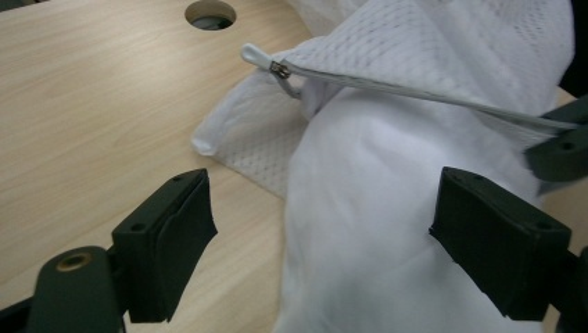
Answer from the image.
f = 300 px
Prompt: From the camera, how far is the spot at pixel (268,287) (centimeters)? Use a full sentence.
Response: Measured from the camera, the spot at pixel (268,287) is 18.1 cm away.

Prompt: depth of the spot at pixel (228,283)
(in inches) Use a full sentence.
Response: From the viewpoint of this photo, the spot at pixel (228,283) is 7.0 in away.

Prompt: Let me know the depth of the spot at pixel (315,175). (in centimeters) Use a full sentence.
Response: From where the picture was taken, the spot at pixel (315,175) is about 16.4 cm away.

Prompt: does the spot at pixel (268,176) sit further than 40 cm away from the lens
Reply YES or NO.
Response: NO

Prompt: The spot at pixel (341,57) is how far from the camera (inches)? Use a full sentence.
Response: From where the picture was taken, the spot at pixel (341,57) is about 6.2 in away.

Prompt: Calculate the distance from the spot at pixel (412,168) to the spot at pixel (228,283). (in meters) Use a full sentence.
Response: The distance of the spot at pixel (412,168) from the spot at pixel (228,283) is about 0.124 m.

